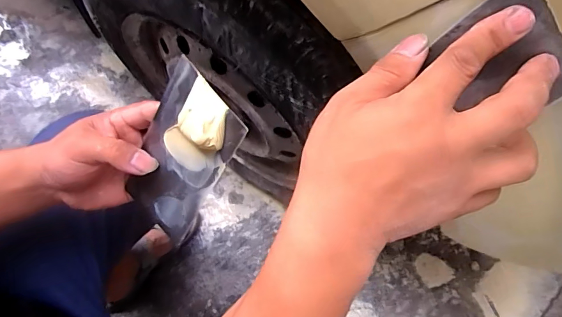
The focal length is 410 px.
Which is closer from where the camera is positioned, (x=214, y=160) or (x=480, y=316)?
(x=214, y=160)

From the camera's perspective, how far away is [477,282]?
0.826 metres

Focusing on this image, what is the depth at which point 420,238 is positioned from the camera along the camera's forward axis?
0.867 m

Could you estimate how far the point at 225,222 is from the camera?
883 mm

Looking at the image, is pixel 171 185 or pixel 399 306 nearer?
pixel 171 185

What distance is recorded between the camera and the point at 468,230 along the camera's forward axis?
1.289 ft

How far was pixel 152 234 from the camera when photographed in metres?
0.829

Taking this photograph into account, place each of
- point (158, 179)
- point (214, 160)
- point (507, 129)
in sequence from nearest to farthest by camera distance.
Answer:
point (507, 129), point (214, 160), point (158, 179)

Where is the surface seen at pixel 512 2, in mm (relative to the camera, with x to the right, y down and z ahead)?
(121, -81, 212)

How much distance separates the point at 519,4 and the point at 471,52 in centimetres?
3.7

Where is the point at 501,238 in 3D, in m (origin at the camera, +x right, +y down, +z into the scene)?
(0.212, 0.077, 0.391)

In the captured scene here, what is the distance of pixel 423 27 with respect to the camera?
0.242 m

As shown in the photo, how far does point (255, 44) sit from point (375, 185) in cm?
23.9

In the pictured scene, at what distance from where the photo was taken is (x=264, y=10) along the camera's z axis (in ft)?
1.233

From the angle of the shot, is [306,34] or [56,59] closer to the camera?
[306,34]

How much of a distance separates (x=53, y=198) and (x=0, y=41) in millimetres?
1001

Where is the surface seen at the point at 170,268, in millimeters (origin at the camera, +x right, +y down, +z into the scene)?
(-233, 233, 859)

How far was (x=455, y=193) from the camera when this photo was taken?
21.3 centimetres

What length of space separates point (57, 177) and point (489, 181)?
0.306 m

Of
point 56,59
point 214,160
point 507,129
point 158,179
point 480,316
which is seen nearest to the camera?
point 507,129

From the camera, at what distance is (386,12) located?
0.245m

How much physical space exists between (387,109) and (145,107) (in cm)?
19.9

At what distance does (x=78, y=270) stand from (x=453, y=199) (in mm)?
468
